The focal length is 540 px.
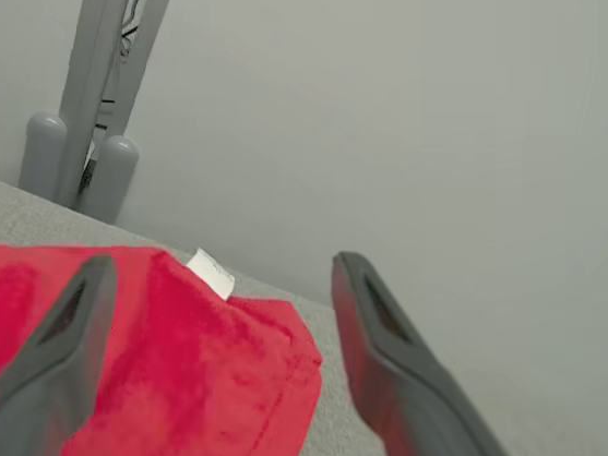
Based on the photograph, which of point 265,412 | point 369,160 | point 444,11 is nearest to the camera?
point 265,412

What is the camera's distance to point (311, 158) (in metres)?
0.53

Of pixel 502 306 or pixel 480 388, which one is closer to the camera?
pixel 480 388

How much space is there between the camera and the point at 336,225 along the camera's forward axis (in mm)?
587

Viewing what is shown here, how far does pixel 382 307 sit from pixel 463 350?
649 mm

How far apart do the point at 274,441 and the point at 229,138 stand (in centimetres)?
35.0

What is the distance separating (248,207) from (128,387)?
38.3 centimetres

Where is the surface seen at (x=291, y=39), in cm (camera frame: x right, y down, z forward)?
(-1.1, -16.0, 45.4)

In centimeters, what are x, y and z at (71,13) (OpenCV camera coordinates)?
(-20.2, -18.7, 43.3)

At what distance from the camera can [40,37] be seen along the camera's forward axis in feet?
1.46

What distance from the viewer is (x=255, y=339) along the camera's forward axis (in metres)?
0.24

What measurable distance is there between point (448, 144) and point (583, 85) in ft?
0.38

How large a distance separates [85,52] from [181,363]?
353 millimetres

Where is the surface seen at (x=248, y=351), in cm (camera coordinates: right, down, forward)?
(-2.5, 5.3, 23.8)

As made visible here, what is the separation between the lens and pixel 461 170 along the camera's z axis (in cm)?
53.4

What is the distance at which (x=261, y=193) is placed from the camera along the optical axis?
0.56 m

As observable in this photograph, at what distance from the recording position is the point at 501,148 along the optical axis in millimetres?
518

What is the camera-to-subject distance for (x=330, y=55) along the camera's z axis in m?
0.46

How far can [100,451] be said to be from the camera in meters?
0.18

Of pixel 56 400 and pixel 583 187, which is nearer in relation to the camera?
pixel 56 400

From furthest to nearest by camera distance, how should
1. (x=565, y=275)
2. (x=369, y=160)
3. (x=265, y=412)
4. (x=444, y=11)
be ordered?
(x=565, y=275) → (x=369, y=160) → (x=444, y=11) → (x=265, y=412)

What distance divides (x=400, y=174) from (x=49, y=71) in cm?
34.8
